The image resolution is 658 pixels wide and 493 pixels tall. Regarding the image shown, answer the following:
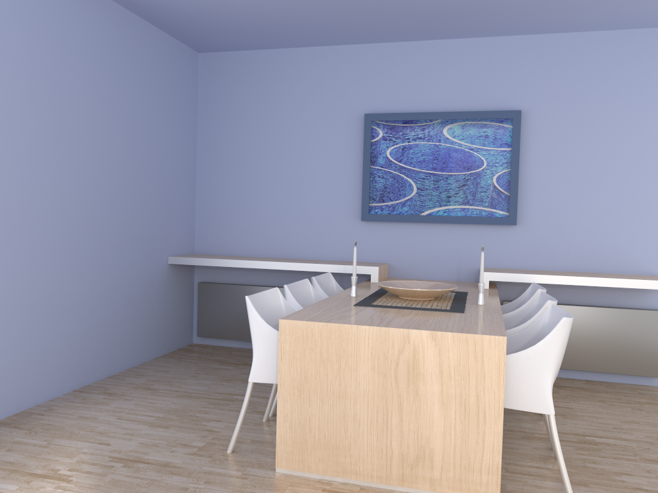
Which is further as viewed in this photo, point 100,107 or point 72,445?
point 100,107

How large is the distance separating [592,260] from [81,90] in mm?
3904

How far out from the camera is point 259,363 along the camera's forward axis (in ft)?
9.27

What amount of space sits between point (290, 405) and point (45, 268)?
1902 mm

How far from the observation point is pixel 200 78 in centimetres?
525

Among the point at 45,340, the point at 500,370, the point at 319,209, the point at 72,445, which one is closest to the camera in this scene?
the point at 500,370

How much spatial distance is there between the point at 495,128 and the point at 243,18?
2132 mm

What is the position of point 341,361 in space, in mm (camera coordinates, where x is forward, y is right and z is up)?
(2553, 56, -517)

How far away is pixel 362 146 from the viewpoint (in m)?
4.87

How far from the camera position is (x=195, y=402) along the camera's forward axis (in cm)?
364

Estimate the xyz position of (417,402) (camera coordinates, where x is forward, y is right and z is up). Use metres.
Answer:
(2.47, 0.38, -0.68)

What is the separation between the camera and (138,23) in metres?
4.34

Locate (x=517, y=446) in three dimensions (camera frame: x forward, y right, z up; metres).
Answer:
(3.05, 1.01, -1.07)

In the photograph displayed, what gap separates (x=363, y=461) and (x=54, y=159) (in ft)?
8.53

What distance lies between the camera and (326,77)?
16.2ft

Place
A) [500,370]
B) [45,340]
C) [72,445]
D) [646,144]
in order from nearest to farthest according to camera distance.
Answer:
[500,370], [72,445], [45,340], [646,144]

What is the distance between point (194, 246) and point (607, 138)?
361cm

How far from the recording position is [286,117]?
5042mm

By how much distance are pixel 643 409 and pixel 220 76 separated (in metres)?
4.28

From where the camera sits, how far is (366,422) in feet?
8.30

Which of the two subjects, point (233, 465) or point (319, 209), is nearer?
point (233, 465)

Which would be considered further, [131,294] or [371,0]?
[131,294]

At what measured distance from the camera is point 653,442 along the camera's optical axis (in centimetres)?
317
